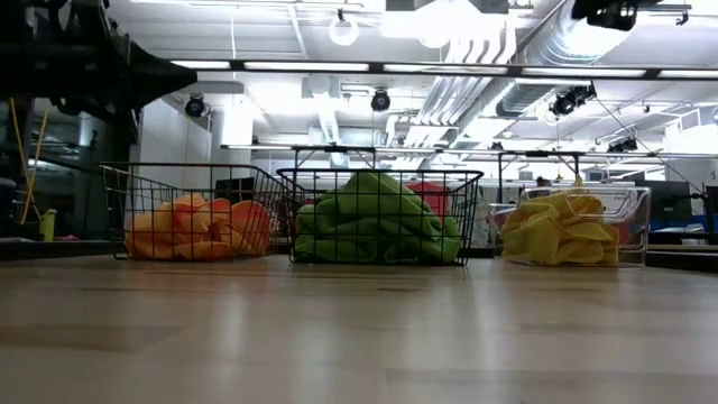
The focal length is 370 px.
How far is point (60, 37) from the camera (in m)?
0.388
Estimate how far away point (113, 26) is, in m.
0.439
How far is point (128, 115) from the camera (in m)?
0.459
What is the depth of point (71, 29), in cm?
40.1
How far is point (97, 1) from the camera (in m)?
0.333
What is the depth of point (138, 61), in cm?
41.3
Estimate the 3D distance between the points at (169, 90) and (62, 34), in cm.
11.3
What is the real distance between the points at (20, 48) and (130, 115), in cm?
11.7
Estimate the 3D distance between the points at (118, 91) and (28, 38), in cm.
10.4
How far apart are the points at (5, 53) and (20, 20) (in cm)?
4.8
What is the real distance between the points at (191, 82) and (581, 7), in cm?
45.1
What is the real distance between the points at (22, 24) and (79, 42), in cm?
5.3
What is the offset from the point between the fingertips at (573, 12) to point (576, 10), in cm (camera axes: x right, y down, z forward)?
-0.1, 0.0, -0.5
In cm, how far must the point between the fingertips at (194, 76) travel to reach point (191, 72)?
0.6
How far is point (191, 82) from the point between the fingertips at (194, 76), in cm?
0.9
